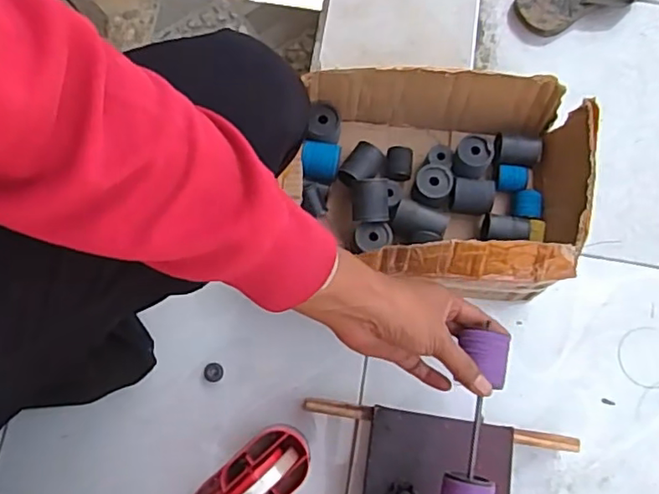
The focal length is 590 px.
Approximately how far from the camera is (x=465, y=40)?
30.18 inches

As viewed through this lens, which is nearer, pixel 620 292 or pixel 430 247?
pixel 430 247

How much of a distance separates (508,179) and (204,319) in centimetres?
41.5

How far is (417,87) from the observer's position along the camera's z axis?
721 millimetres

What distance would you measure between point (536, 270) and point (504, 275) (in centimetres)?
3.3

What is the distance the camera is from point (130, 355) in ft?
2.197

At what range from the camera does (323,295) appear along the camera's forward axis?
45.0 cm

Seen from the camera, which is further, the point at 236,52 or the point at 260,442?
the point at 260,442

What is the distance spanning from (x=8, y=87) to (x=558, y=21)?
0.766 metres

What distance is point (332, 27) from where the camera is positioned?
0.769 meters

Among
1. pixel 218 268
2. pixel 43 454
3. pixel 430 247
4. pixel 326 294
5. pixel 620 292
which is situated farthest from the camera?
pixel 620 292

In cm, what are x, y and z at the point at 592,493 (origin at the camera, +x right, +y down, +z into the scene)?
(30.3, 28.4, 68.6)

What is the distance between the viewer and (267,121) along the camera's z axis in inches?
18.94

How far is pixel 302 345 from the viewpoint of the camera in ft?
2.324

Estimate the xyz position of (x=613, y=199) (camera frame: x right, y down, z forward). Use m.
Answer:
(0.371, -0.062, 0.778)

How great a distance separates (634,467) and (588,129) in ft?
1.304

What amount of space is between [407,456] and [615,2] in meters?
0.683

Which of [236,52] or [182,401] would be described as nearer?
[236,52]

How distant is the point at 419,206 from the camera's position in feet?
2.363

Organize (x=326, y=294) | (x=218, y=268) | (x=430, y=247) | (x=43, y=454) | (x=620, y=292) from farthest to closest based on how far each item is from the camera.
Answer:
(x=620, y=292) → (x=43, y=454) → (x=430, y=247) → (x=326, y=294) → (x=218, y=268)

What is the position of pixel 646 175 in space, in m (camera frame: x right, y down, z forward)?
(0.422, -0.095, 0.793)

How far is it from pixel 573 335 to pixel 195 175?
55.3 cm

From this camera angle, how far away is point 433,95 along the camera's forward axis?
2.392 ft
